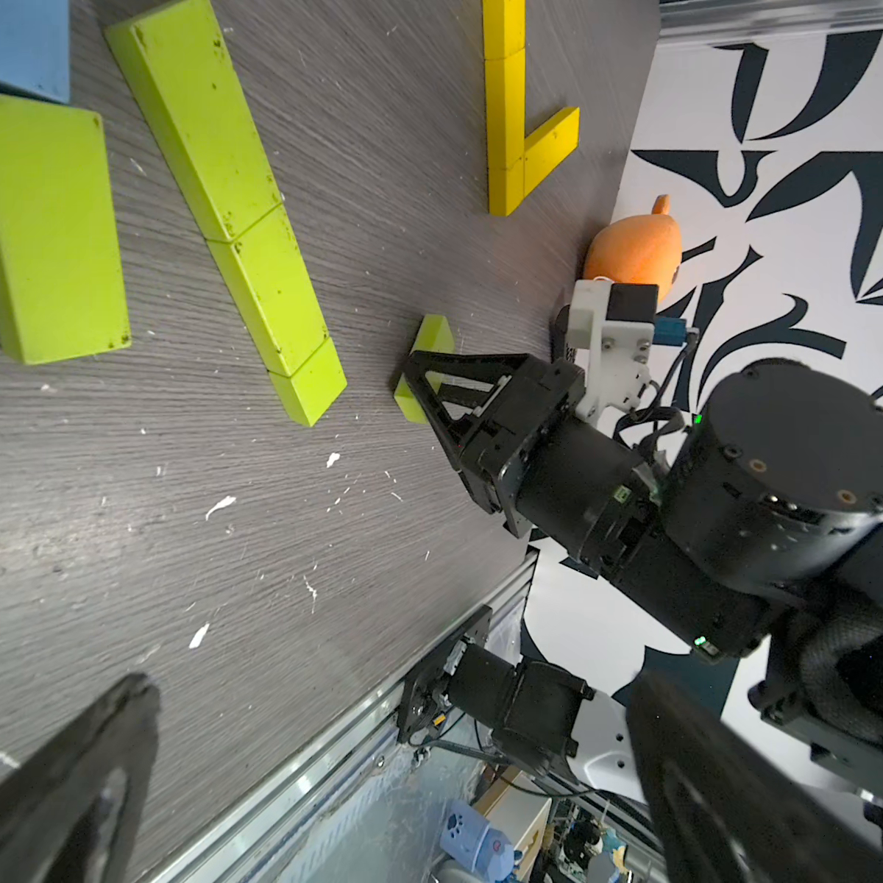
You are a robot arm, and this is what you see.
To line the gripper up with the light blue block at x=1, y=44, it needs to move 8.8 cm to the left.
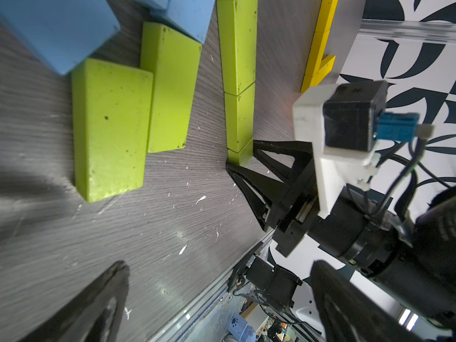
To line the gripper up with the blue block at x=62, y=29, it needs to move 5.1 cm to the left.
